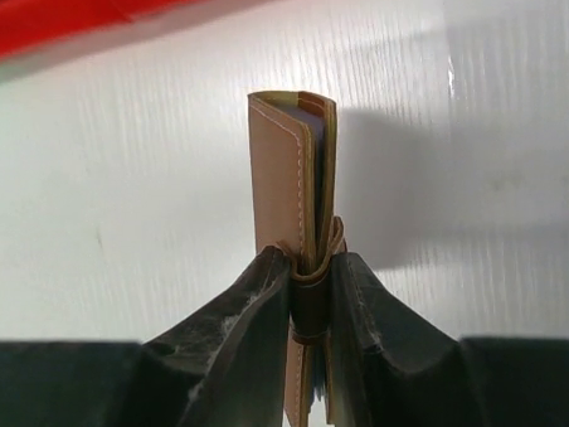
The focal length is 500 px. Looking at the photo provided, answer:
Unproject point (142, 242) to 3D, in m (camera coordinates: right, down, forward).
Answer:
(-0.084, 0.017, 0.300)

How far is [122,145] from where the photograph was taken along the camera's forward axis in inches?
11.57

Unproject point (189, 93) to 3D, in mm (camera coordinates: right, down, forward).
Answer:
(-52, -66, 274)

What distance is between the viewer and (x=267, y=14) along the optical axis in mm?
251

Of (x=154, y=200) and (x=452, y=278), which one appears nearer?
(x=452, y=278)

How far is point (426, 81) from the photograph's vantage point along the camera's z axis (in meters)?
0.23

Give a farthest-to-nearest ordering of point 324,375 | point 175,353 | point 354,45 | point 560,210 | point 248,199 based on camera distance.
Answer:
point 248,199 → point 354,45 → point 560,210 → point 324,375 → point 175,353

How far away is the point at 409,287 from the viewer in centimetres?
24.9

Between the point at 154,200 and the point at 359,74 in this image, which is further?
the point at 154,200

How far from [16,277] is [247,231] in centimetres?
17.5

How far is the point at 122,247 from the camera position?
305 millimetres

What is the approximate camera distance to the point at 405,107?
9.24 inches

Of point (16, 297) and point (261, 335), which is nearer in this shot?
point (261, 335)

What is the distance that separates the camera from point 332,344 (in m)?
0.12

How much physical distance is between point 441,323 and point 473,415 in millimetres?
232

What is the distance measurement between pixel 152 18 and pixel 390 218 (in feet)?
0.56

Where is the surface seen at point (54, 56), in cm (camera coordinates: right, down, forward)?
(-13.8, -9.5, 30.1)

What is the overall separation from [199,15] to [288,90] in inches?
2.59

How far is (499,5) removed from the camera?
21.3 centimetres

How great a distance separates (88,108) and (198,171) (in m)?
0.08

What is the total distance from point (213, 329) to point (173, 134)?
214 mm

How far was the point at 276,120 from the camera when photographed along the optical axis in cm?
13.8

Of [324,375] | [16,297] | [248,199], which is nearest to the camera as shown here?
[324,375]
